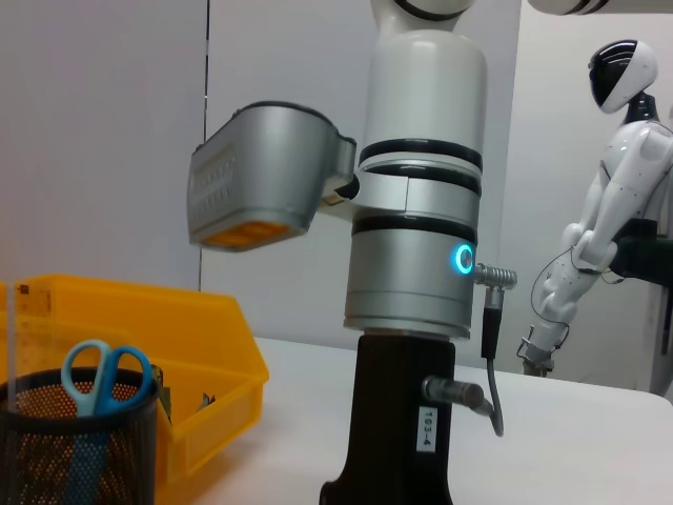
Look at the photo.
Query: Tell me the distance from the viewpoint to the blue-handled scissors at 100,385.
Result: 341 millimeters
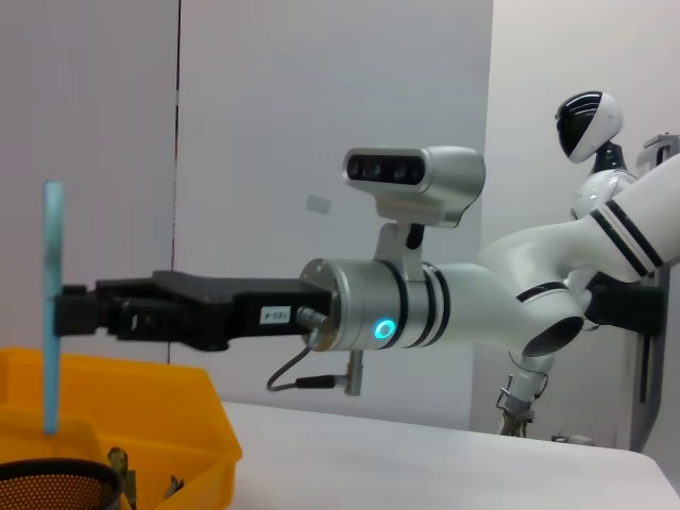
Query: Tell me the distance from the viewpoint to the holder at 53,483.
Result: 339 millimeters
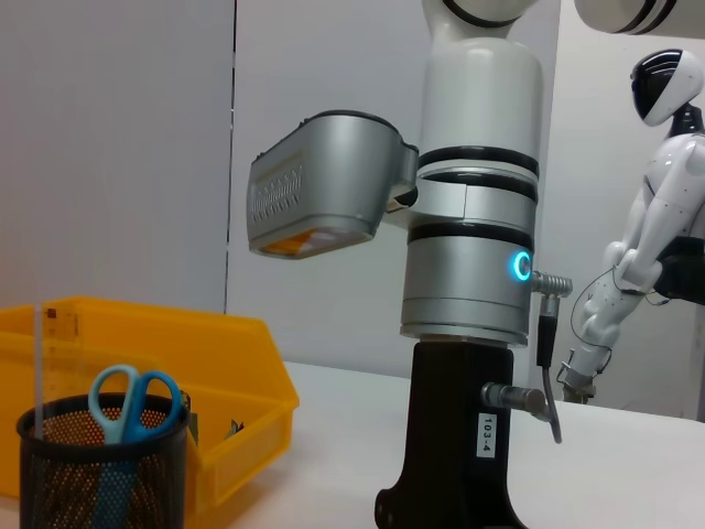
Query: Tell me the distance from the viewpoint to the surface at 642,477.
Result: 557 millimeters
